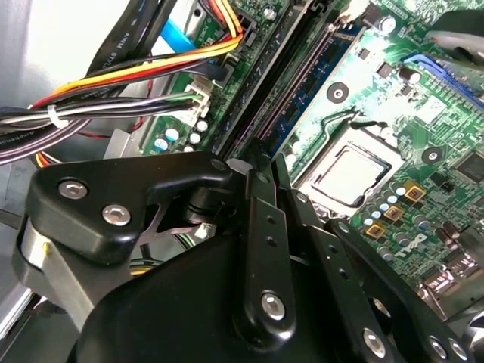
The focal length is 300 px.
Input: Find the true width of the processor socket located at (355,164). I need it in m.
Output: 0.054 meters
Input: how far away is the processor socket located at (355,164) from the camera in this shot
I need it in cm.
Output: 18.2 centimeters
